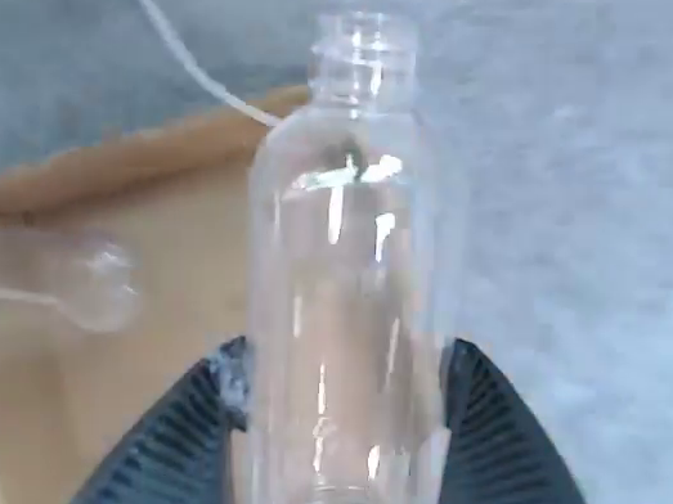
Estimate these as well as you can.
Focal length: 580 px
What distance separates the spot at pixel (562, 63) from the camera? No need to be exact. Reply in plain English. The range from the camera to the spot at pixel (562, 63) is 193mm.
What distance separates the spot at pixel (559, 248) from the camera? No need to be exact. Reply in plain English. The range from the camera to the spot at pixel (559, 248) is 198mm.
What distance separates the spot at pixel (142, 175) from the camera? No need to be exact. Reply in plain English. The range from the camera to the spot at pixel (142, 175) is 216mm.
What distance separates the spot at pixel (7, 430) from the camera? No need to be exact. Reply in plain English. The range from the camera to the spot at pixel (7, 430) is 208mm.
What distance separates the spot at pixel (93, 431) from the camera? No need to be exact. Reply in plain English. The range from the camera to the spot at pixel (93, 431) is 237mm.
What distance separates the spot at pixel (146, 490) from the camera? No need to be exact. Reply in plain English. The range from the camera to the spot at pixel (146, 490) is 84mm.
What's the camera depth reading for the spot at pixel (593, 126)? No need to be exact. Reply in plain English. The camera is separated from the spot at pixel (593, 126) by 193mm.
